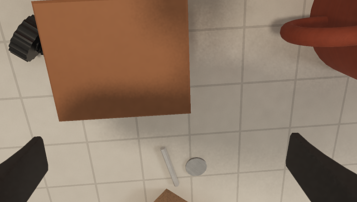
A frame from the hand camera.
Q: depth of the coin at column 196, row 166
Tell me briefly.
A: Estimated at 0.235 m.
Q: Which sits in front relative to the camera, point column 180, row 12 or point column 190, row 172? Tell me briefly.
A: Going with point column 180, row 12.
Q: what is distance of point column 204, row 105 to the camera
Tell me briefly.
A: 0.216 m.
